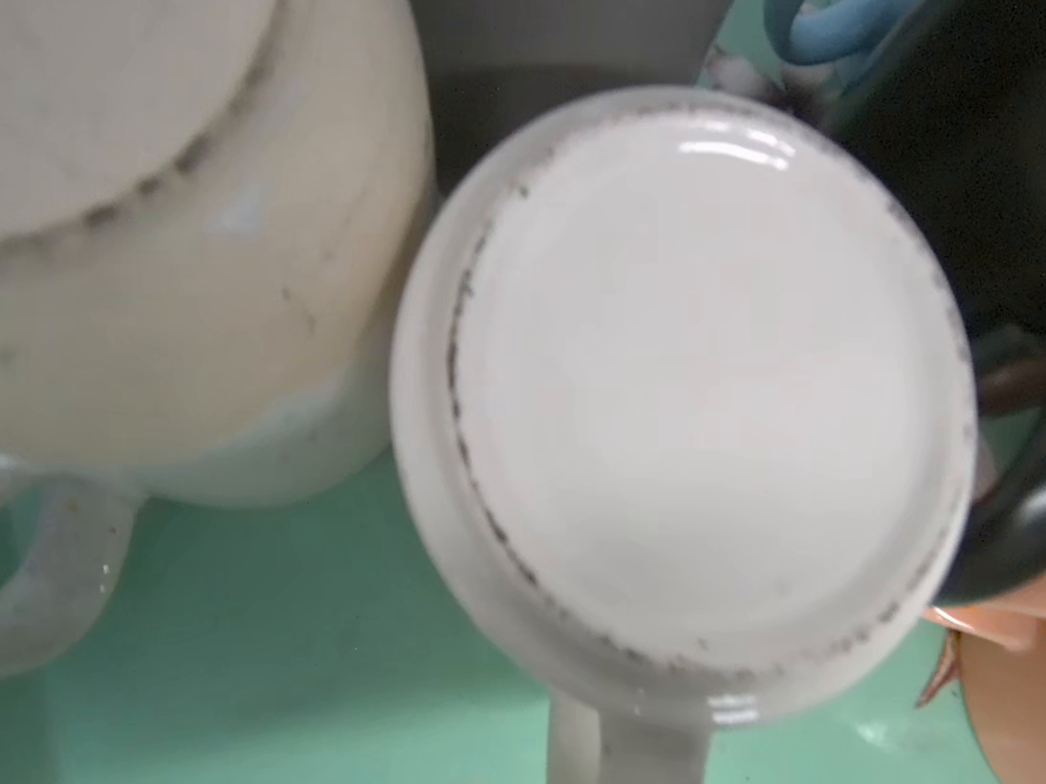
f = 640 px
Question: Keeping the white glazed mug at (682, 396) visible while masking the upside-down beige mug at (45, 196), from which side of the image should a card slide in: right or left?
Answer: left

Question: To drag the upside-down beige mug at (45, 196) away from the centre of the photo, which way should it be pulled, left or right?
Answer: left

Question: Suppose the image is cut in two down the middle and only the left piece is saved. Is the white glazed mug at (682, 396) in the saved piece?
Answer: no

